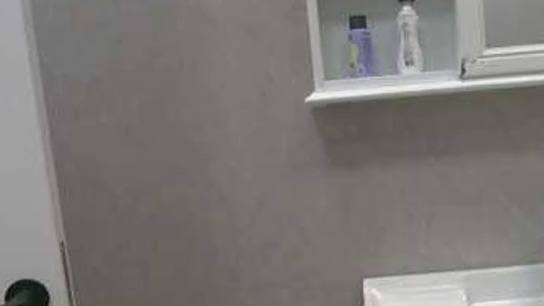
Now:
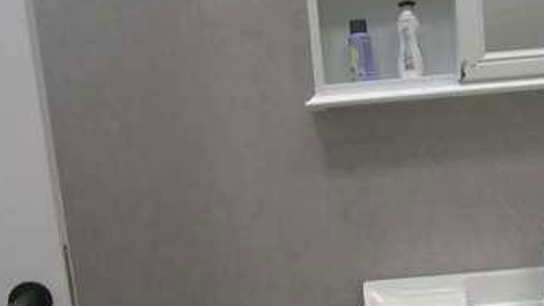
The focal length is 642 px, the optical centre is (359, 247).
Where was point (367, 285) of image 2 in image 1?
[366, 282]
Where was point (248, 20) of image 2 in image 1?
[247, 16]
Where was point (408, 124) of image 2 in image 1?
[408, 121]
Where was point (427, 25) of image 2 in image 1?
[427, 20]
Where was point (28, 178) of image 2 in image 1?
[25, 175]
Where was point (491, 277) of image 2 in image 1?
[491, 274]
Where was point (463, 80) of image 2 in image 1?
[464, 76]
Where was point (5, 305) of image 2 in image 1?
[2, 302]
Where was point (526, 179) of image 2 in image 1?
[527, 176]
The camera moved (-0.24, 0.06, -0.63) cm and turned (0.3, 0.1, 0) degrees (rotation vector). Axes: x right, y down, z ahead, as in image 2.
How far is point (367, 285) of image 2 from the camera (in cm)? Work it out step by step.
In image 1: (366, 282)
Lens distortion: small
With the camera's turn undone = (366, 282) rotated by (-0.3, -0.1, 0) degrees = (365, 285)
Disparity in x = 365 - 367 = -2 px, too small to triangulate
Depth ~ 135.1 cm
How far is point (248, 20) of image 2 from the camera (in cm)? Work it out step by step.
In image 1: (247, 16)
Lens distortion: small
With the camera's turn undone = (247, 16) rotated by (-0.3, -0.1, 0) degrees = (246, 20)
Disparity in x = 246 - 248 = -2 px, too small to triangulate
Depth ~ 130.1 cm
